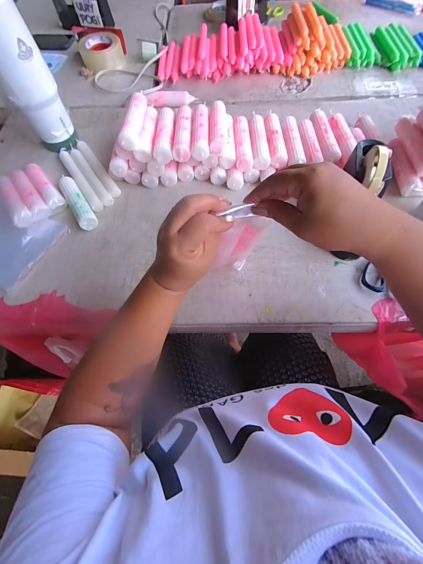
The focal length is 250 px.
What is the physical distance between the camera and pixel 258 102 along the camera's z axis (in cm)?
66.0

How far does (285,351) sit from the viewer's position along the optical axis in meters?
0.538

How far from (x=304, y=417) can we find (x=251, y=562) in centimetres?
11.4

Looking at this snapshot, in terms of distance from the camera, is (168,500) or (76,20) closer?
(168,500)

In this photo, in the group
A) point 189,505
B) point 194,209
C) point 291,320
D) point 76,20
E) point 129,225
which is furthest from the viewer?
point 76,20

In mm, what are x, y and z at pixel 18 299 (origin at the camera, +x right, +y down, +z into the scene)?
(-331, 29, 428)

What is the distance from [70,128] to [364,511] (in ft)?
2.546

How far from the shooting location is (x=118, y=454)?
25.0 centimetres

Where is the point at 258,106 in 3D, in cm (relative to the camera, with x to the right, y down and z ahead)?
(12.3, -46.0, 65.4)

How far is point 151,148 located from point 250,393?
449 millimetres

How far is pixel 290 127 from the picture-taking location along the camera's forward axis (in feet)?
1.714

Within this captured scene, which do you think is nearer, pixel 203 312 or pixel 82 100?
pixel 203 312

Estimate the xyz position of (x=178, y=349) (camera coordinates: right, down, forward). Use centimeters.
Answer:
(-7.4, 15.2, 56.2)

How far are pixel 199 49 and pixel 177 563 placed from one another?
38.94 inches

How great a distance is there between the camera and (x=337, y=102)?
65.0 cm

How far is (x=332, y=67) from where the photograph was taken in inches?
27.42

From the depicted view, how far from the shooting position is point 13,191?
500mm

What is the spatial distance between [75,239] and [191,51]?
25.48 inches

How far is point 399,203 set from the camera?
502mm

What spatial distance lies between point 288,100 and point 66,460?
0.843m

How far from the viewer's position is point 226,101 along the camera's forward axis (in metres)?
0.670

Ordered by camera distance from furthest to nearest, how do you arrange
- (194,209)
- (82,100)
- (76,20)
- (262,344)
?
1. (76,20)
2. (82,100)
3. (262,344)
4. (194,209)

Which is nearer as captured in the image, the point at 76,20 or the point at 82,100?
the point at 82,100
